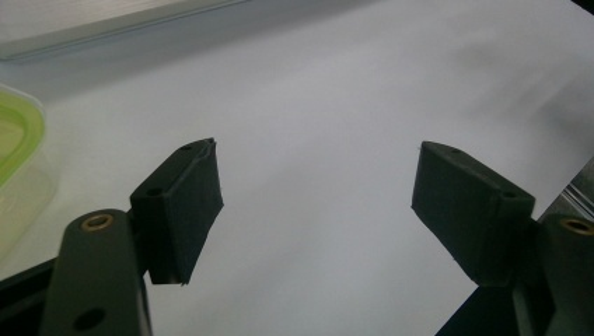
How do pixel (338, 315) and pixel (194, 111) compare, which is closer to the camera?
pixel (338, 315)

What is the distance between pixel (437, 119) and pixel (451, 102), measured point to point (cm)?
roughly 3.0 cm

Depth of pixel (451, 102) from the viewer (cm)?
roughly 27.2 cm

Depth reading at pixel (437, 119) (cm)?
roughly 25.8 cm

Estimate the distance from the camera to pixel (150, 49). Report lengths in cm.
roughly 23.0 cm

Which one is farther, camera-wise: pixel (77, 41) or pixel (491, 74)?
pixel (491, 74)

Not the pixel distance, the real one: how far is pixel (77, 41) from pixel (194, 111) (cm)?
roughly 9.9 cm

How much distance lies between pixel (150, 49) and pixel (338, 315), point to point (cm)?
roughly 22.7 cm

